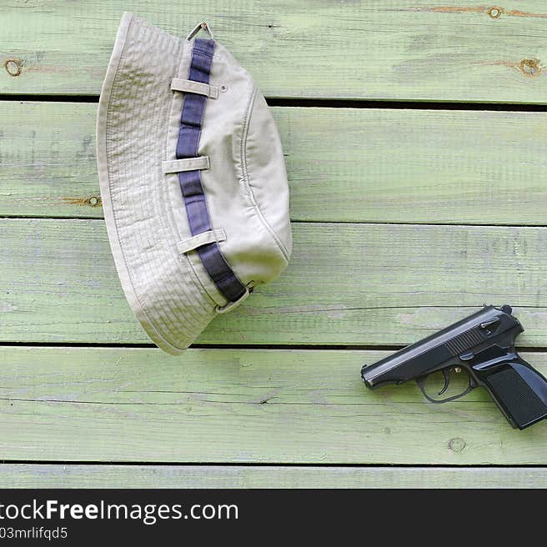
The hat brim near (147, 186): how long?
30.6 cm

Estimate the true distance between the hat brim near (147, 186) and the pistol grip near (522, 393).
40.4 cm

